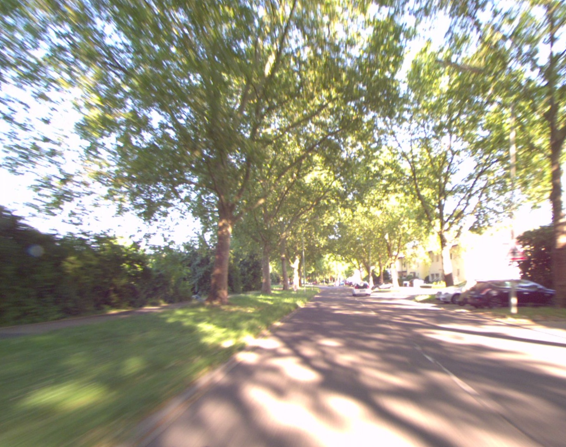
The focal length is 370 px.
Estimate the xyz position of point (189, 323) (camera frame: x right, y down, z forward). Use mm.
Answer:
(-3183, 3552, 13219)

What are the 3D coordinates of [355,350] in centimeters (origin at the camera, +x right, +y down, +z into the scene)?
(170, 293, 815)

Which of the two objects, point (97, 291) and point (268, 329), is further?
point (97, 291)

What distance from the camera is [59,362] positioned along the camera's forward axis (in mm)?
7266

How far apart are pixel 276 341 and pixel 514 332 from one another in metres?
6.90

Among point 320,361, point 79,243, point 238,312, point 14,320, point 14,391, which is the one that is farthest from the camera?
point 79,243

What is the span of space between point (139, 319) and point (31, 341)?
5.25 m

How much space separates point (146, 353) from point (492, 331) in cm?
942

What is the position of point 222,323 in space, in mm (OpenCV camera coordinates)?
(-2078, 3593, 13294)

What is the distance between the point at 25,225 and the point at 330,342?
45.9 ft

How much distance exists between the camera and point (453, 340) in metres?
8.83

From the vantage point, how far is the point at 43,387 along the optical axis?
5693 millimetres

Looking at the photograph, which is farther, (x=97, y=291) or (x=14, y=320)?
(x=97, y=291)

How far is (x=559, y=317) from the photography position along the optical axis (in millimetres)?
11494

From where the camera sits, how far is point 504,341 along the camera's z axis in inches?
331

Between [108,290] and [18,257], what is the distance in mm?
5732

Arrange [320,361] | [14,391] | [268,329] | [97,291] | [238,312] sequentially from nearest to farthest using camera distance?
[14,391] → [320,361] → [268,329] → [238,312] → [97,291]

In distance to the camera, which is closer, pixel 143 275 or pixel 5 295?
pixel 5 295

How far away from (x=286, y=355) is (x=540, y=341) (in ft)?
20.5

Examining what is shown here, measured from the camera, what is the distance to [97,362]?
24.0ft

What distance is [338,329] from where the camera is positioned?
11.7 m

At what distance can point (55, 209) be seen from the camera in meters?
20.7

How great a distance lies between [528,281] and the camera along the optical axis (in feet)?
79.5
